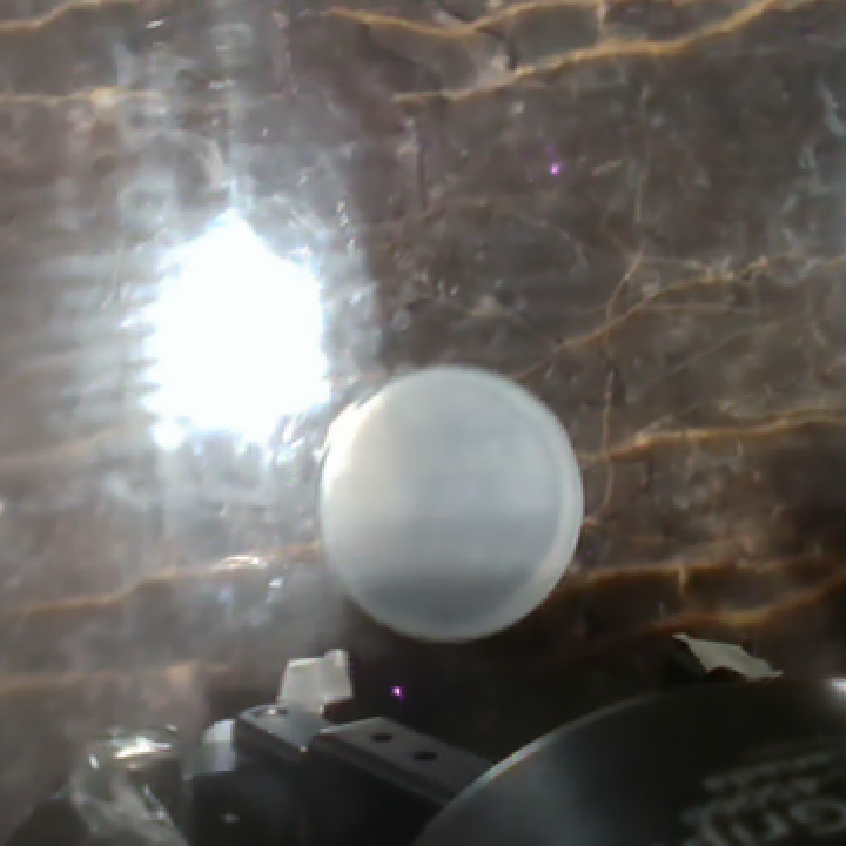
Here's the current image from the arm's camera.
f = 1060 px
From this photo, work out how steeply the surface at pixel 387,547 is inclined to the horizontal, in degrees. 4°
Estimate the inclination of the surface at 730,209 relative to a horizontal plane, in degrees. 0°
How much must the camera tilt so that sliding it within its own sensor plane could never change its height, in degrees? 7°
